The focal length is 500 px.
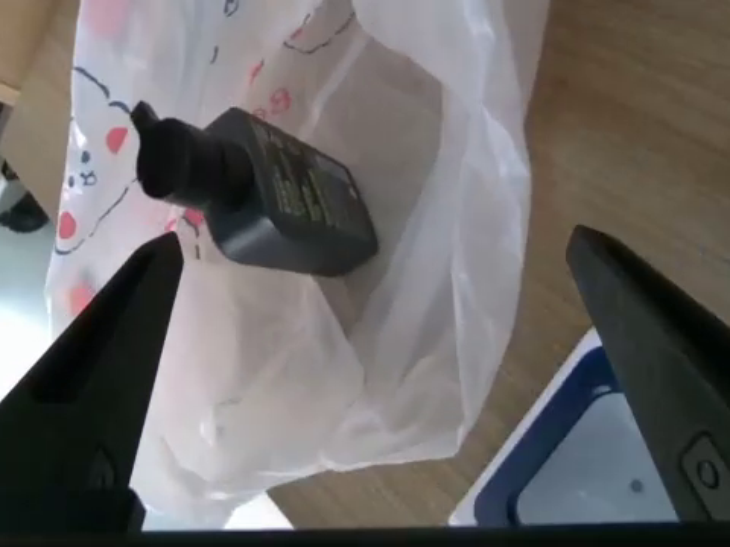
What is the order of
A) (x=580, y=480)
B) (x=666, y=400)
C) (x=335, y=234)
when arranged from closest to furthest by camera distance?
(x=666, y=400) < (x=580, y=480) < (x=335, y=234)

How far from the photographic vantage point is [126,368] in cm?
9.2

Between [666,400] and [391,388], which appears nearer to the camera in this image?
[666,400]

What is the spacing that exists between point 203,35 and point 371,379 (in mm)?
176

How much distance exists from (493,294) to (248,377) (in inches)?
5.45

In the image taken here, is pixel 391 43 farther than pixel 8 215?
No

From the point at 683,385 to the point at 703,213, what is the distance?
155mm

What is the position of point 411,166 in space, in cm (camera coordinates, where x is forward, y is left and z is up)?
(26.5, -2.4, 5.7)

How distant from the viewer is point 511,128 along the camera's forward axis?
209mm

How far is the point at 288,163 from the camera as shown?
0.747ft

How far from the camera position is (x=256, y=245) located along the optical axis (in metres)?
0.21

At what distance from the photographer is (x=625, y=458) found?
0.16 m

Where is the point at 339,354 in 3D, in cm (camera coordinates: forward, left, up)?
(26.1, 1.3, -4.3)

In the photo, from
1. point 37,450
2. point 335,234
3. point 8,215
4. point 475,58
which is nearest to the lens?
point 37,450

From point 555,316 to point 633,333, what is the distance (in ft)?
0.44

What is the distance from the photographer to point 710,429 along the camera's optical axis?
0.08 meters

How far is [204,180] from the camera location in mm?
185

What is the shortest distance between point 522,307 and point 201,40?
0.629 ft

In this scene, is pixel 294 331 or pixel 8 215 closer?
pixel 294 331

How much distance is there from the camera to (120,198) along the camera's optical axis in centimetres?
22.1

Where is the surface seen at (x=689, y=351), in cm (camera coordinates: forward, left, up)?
(8.5, -5.3, -1.3)

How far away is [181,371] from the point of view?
0.27 metres

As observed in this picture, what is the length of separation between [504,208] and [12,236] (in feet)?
6.28
